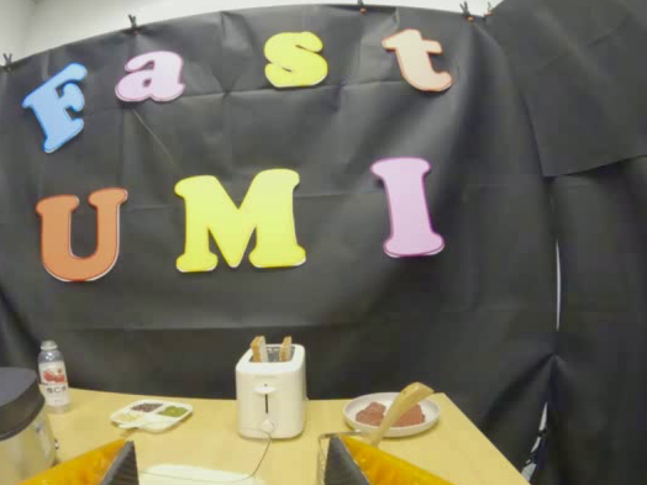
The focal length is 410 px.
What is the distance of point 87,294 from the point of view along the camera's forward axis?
1.019 m

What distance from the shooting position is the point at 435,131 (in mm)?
1157

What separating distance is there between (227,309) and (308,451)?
0.532m

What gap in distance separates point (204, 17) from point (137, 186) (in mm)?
787

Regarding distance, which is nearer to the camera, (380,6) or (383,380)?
(383,380)

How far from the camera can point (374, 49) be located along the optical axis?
4.052ft

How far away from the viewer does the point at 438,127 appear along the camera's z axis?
115.6 centimetres

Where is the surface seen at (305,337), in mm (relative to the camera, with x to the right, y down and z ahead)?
(-43, 289, 1043)

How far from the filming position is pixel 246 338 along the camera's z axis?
1.035 m

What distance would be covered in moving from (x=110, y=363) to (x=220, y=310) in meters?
0.389

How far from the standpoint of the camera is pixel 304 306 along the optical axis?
105.9 cm

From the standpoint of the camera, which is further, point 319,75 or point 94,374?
point 319,75

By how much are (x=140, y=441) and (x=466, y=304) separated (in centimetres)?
91.7

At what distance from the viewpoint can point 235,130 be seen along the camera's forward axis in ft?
3.798

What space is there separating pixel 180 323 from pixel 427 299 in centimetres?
69.5

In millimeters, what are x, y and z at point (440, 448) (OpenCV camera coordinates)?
(236, 404, 611)

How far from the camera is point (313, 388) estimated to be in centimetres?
102.1

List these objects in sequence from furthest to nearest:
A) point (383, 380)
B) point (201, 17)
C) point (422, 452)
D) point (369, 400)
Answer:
point (201, 17), point (383, 380), point (369, 400), point (422, 452)

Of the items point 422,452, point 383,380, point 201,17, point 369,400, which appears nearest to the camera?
point 422,452

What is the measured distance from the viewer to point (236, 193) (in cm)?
112.1

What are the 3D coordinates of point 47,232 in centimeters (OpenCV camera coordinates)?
(-85.3, -6.1, 102.9)

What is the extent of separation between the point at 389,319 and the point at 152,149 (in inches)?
35.35
